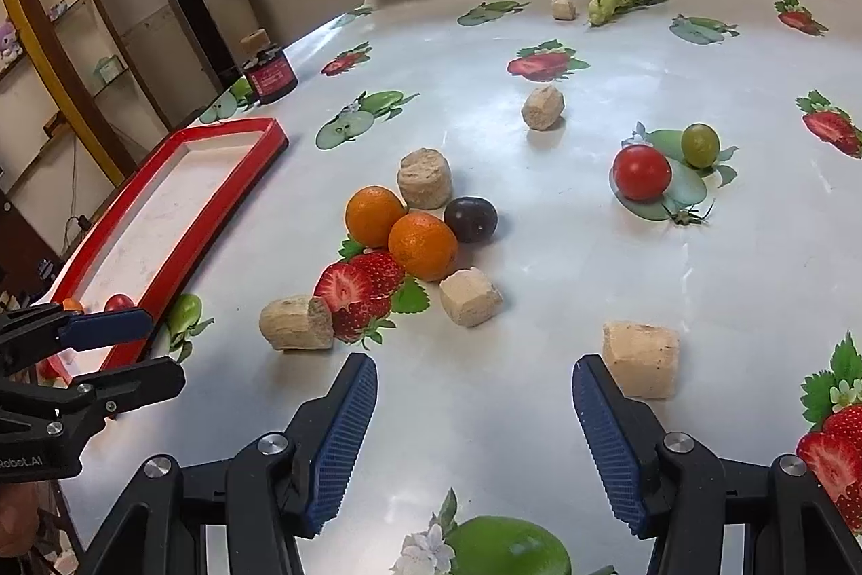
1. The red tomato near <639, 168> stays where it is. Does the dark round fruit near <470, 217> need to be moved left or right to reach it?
right
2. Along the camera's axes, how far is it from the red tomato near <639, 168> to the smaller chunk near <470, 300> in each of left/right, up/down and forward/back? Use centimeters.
left 9.1; down 6.6; back 2.5
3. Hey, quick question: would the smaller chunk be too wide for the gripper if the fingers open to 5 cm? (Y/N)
N
